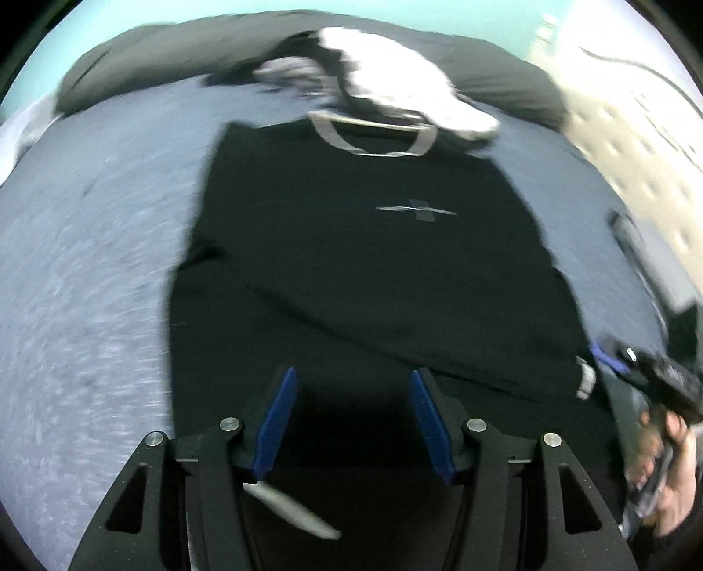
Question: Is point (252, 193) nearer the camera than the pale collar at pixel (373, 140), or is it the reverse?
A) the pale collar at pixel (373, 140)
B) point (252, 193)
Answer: B

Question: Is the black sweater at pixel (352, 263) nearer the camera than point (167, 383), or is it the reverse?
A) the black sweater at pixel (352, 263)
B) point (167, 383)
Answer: B

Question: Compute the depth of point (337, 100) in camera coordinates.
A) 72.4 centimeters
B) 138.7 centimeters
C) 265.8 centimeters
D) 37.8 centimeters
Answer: D

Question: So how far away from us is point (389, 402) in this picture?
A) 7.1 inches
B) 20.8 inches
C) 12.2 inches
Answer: A

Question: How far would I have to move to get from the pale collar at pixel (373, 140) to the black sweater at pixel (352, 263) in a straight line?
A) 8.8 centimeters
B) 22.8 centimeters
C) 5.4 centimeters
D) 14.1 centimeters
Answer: B

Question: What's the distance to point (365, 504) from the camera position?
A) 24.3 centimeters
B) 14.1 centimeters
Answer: B

